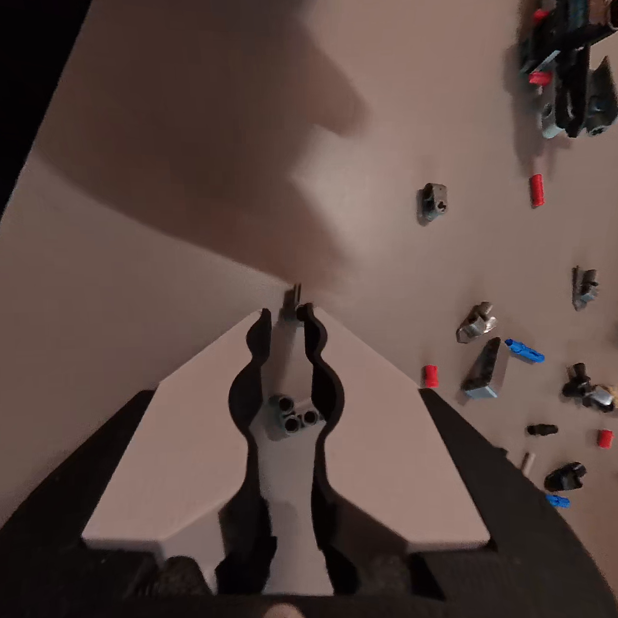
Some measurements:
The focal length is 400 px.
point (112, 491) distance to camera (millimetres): 65
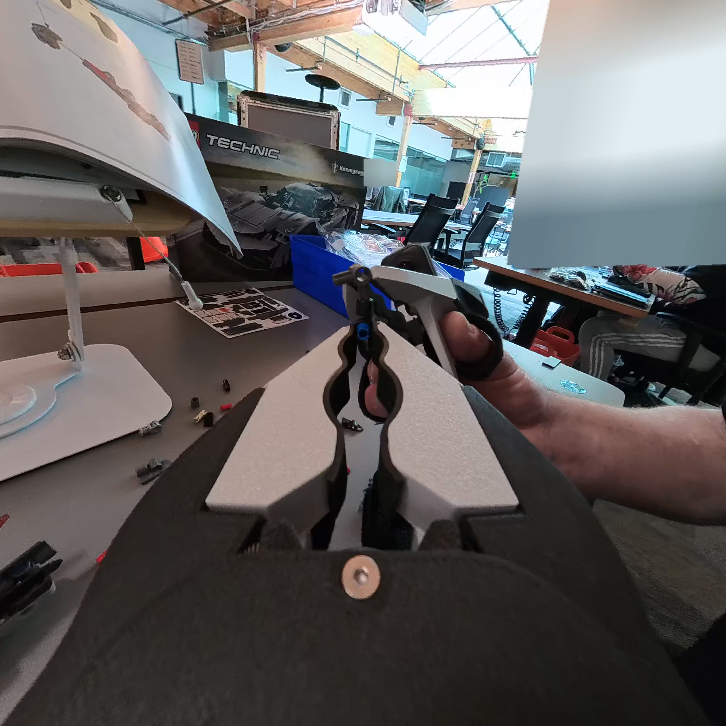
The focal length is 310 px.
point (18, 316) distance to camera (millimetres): 386
